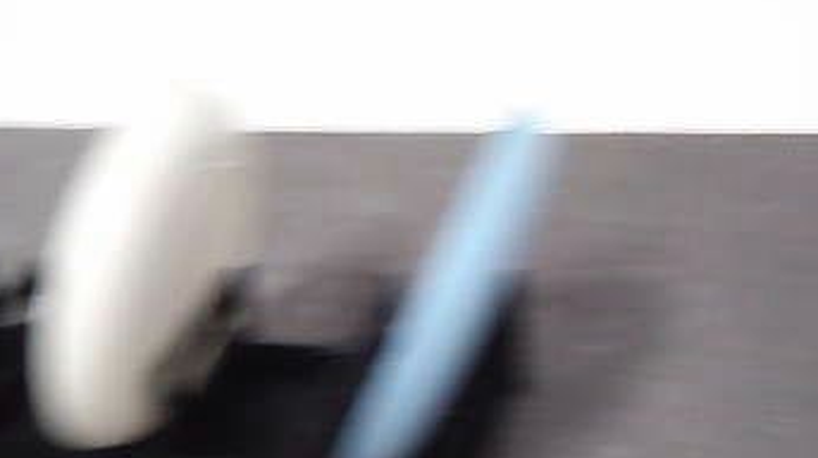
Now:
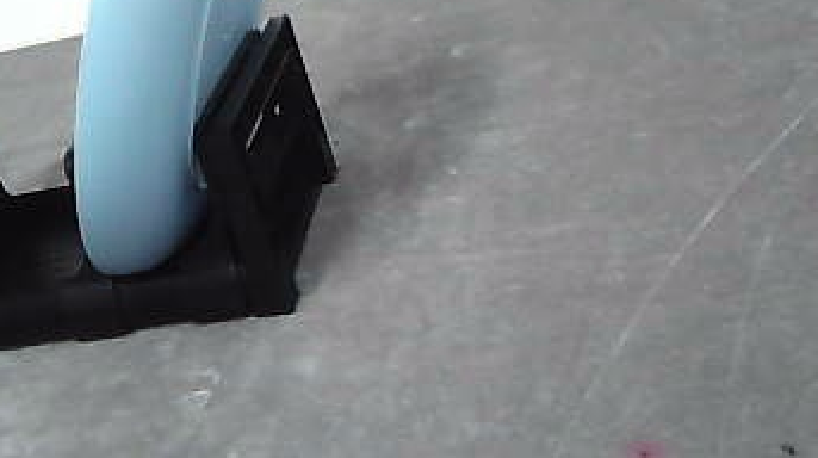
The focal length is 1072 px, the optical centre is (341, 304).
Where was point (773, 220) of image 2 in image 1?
out of view
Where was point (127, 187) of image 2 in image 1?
[381, 444]
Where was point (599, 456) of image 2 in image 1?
out of view
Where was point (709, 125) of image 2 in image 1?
out of view
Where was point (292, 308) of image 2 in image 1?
out of view
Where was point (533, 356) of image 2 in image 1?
out of view
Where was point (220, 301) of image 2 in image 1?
out of view
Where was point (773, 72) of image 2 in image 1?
out of view
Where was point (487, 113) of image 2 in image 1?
[664, 360]
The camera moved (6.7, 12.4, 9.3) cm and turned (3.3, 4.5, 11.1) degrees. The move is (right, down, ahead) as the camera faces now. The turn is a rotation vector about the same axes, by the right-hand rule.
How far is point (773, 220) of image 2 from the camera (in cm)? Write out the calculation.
Same point in image 1: out of view, so can't triangulate
Depth ≈ 37.0 cm
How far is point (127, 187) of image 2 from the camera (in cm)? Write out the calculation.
Same point in image 1: (381, 444)
Lens distortion: small
Without the rotation = (381, 444) rotated by (-3.3, -4.5, -11.1) degrees = (330, 505)
Parallax in y = 505 - 187 = 318 px
Pixels from centre = 505 - 304 = 201 px
Depth = (focal length * move down - pixels from centre * move ahead) / parallax = (1072 * 12.4 - 201 * 9.3) / 318 = (13292.8 - 1869.3) / 318 = 11423.5 / 318 = 35.9 cm
